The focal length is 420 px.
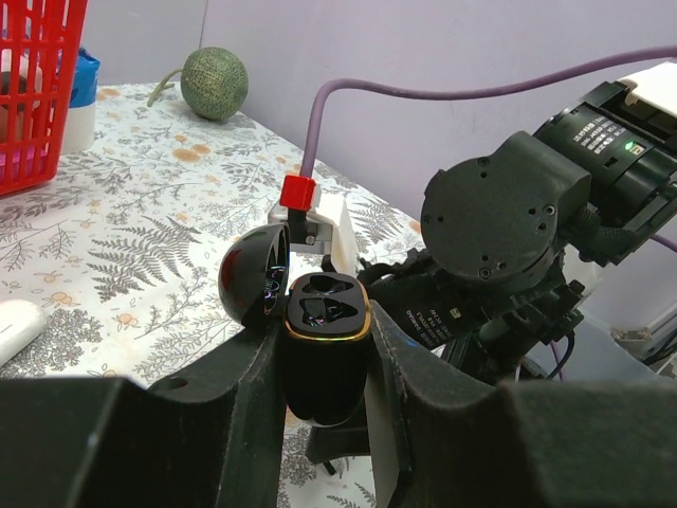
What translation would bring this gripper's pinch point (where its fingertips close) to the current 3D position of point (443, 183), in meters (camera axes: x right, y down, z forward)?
(0.054, -0.052, 0.042)

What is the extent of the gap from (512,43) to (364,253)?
400 mm

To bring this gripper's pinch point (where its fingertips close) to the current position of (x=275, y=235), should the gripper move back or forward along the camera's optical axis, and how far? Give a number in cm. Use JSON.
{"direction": "back", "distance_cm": 3.5}

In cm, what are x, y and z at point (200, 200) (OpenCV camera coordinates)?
(-17.6, -7.7, 56.1)

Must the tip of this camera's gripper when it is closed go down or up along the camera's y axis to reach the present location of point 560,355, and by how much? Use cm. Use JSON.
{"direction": "down", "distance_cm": 12.3}

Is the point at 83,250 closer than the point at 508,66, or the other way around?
the point at 83,250

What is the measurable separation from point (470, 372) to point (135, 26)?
2.640 feet

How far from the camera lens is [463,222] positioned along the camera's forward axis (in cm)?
18.4

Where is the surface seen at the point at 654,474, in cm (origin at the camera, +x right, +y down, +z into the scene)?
(2.4, 1.6, 3.0)

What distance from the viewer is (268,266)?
0.104 meters

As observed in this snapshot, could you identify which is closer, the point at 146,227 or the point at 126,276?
the point at 126,276

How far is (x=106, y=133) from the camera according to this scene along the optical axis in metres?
0.601

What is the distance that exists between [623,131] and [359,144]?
2.024ft

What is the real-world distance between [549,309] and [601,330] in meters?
0.373

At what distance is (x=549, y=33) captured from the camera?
61.1 cm

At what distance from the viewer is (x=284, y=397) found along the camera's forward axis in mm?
65

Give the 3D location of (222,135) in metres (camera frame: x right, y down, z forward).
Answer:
(-0.192, -0.217, 0.738)

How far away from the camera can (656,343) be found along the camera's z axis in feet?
2.224

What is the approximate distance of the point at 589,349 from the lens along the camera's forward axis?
0.648 meters

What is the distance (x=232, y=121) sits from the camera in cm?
80.5

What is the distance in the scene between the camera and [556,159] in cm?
17.6

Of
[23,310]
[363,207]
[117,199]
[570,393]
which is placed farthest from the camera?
[363,207]

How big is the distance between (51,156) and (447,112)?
59.2 cm

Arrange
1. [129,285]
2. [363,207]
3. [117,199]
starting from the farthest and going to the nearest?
1. [363,207]
2. [117,199]
3. [129,285]

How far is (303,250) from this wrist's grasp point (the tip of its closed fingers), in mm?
106

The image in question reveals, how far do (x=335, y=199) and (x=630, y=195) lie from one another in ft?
0.528

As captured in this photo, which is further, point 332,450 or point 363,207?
point 363,207
